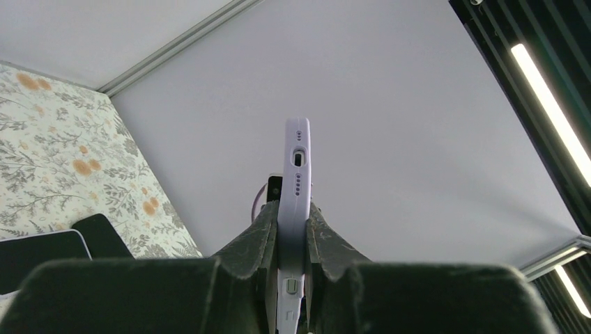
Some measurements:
Distance from camera to the spot at 332,90 minus distance to the spot at 196,264: what is it? Roughly 799 mm.
Less than 440 mm from the camera: is that where the spot at 161,232 is? Reply YES or NO. NO.
How far apart, point to point, are the spot at 161,232 and the spot at 567,127? Roughly 2796 mm.
Depth to the spot at 76,106, please. Roughly 698 mm.
If you stretched a string from the spot at 76,106 straight to the spot at 196,264, how long would it be? Roughly 851 mm.
How far is the spot at 177,44 from me, looking through this camera? Roughly 837 mm.
